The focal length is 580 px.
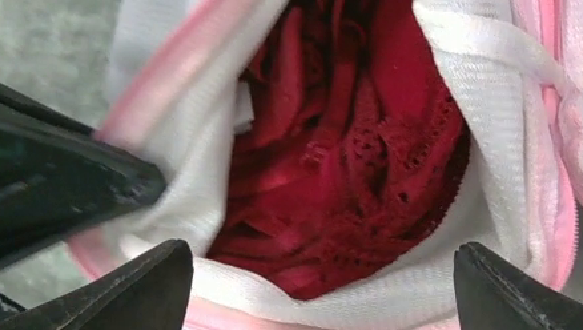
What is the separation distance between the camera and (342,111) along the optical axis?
0.624 feet

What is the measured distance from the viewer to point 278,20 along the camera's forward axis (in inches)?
7.30

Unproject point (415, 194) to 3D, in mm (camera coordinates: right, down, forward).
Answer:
(40, 9, 180)

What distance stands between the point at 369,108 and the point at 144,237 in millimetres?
95

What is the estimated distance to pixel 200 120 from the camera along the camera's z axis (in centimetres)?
19.8

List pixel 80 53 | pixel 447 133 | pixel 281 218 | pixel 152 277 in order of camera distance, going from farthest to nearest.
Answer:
1. pixel 80 53
2. pixel 281 218
3. pixel 447 133
4. pixel 152 277

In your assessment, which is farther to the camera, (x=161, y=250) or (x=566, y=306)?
(x=161, y=250)

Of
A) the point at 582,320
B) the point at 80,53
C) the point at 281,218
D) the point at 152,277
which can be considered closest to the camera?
the point at 582,320

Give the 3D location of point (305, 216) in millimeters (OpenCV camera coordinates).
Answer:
(5, 17, 196)

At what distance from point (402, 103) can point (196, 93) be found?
67 millimetres

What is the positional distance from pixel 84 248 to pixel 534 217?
15.3cm

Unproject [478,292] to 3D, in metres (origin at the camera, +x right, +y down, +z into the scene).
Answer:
(0.040, 0.027, 0.118)

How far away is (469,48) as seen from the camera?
0.493 ft

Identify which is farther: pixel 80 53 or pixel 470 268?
pixel 80 53

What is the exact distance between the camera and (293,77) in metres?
0.186

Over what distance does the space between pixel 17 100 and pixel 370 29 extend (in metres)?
0.117

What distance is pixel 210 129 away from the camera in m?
0.200

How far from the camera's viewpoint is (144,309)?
118 mm

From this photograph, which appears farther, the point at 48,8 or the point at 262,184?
the point at 48,8

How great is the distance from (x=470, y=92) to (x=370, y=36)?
4.7 centimetres

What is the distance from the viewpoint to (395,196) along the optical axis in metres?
0.184

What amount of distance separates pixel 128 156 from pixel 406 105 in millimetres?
95

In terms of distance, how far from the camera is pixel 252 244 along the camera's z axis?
0.674 feet
